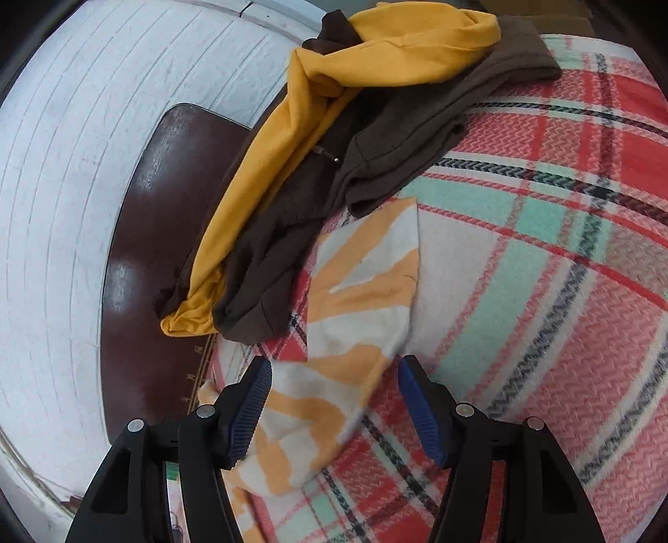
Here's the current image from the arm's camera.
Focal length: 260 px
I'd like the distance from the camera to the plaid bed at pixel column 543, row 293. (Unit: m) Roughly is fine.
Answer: 0.08 metres
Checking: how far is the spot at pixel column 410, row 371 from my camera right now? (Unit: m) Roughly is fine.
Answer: 0.10 metres
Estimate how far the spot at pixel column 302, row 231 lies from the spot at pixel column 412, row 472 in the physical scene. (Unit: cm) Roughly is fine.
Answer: 17 centimetres
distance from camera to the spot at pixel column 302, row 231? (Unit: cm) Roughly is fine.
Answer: 19 centimetres
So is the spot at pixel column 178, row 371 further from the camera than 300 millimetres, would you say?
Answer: yes
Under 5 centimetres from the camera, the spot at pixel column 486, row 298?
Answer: no
